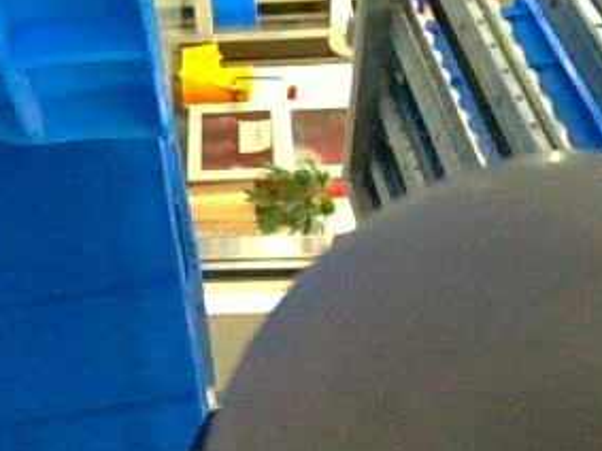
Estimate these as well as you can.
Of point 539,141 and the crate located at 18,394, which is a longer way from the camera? Point 539,141, I'd say.
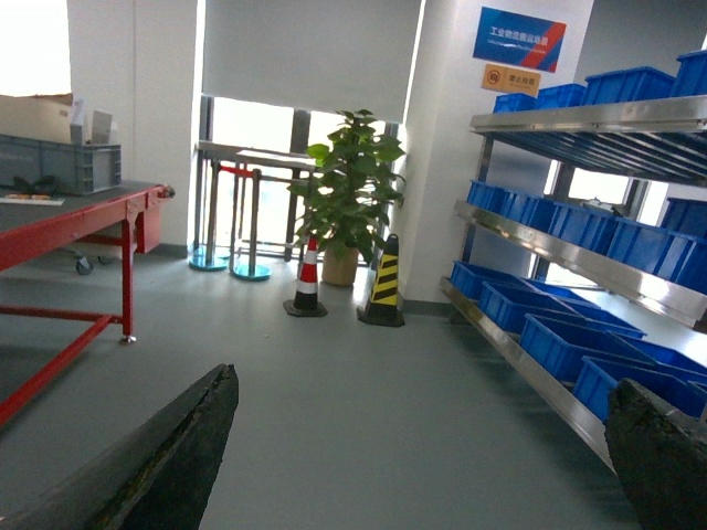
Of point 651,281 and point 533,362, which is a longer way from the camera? Point 533,362, I'd say.
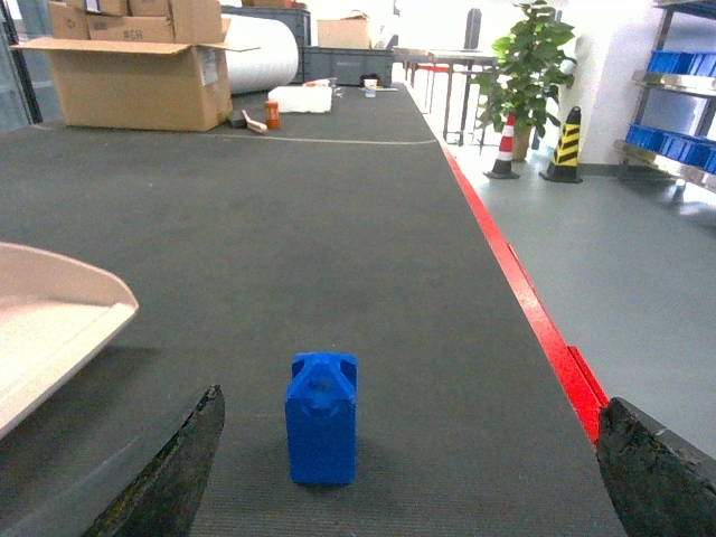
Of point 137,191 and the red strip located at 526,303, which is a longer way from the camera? Point 137,191, I'd say.
